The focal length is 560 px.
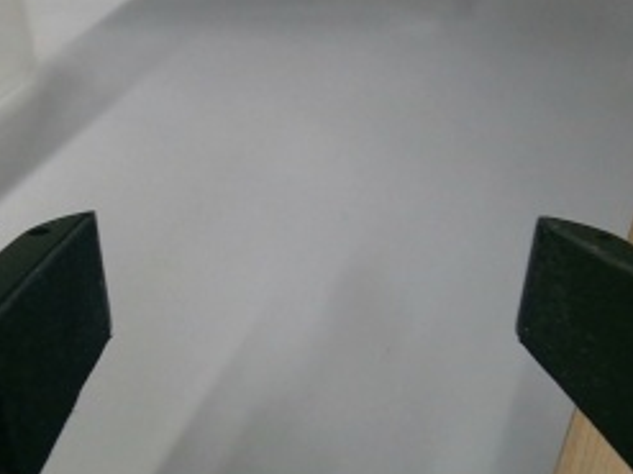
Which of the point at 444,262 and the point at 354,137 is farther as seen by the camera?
the point at 354,137

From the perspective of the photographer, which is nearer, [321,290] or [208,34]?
[321,290]

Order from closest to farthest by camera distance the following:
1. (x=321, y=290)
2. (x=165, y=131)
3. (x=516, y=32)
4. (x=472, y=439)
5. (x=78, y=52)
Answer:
(x=472, y=439) → (x=321, y=290) → (x=165, y=131) → (x=78, y=52) → (x=516, y=32)

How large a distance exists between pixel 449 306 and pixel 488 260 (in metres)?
0.022

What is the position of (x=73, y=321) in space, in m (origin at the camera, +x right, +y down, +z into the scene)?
(-0.040, 0.014, 0.088)

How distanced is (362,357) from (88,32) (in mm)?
179

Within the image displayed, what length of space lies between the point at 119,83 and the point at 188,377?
0.126m

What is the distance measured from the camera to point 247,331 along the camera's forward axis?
0.504 ft

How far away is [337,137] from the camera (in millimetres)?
203

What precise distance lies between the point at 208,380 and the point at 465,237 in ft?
0.303

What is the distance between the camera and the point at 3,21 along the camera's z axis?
185 mm

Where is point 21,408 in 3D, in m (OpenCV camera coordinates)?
(-0.040, 0.024, 0.072)

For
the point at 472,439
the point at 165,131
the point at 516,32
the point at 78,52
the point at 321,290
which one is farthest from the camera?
the point at 516,32

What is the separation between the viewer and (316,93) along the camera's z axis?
0.714 feet

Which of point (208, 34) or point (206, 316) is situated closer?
point (206, 316)

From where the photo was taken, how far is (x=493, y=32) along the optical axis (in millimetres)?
251

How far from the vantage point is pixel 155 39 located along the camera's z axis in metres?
0.231

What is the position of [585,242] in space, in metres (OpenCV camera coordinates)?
(0.043, 0.001, 0.093)

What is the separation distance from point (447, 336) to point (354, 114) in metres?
0.094

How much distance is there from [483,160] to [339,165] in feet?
0.170

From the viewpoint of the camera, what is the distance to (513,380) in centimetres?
15.3

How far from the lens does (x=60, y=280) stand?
84 mm

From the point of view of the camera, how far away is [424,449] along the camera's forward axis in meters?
0.138
